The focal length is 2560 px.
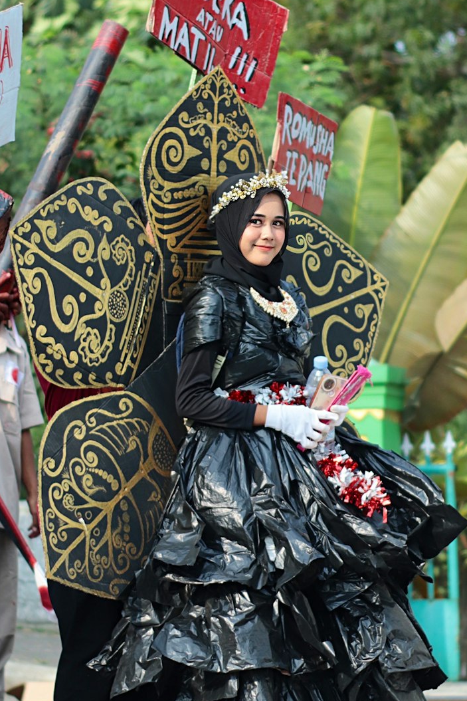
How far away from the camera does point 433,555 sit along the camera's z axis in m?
8.28

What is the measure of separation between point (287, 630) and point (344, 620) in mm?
254

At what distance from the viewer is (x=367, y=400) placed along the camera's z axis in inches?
695

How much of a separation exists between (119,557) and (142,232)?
1231 millimetres

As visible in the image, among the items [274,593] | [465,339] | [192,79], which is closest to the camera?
[274,593]

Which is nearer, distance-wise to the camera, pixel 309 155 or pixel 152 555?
pixel 152 555

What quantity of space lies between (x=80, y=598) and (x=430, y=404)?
13.0 m

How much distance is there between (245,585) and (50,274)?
1.28 m

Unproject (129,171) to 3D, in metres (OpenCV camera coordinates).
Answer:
(-0.85, -1.46, 20.96)

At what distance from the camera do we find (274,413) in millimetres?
8011

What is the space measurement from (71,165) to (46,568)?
48.5 feet

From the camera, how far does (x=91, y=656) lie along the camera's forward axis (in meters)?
8.04

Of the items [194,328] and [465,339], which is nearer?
[194,328]

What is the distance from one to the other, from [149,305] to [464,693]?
8261 mm

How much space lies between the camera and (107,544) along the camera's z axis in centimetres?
804

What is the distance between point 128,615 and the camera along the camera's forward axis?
7.82 m

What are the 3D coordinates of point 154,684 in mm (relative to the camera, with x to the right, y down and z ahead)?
(-234, 988, 7581)

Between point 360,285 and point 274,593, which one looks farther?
point 360,285

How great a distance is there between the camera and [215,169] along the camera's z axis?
9064mm

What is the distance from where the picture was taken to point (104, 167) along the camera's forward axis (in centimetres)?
2170

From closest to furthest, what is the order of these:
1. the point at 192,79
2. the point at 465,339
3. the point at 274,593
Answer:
the point at 274,593 < the point at 192,79 < the point at 465,339

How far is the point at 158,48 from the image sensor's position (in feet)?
78.3
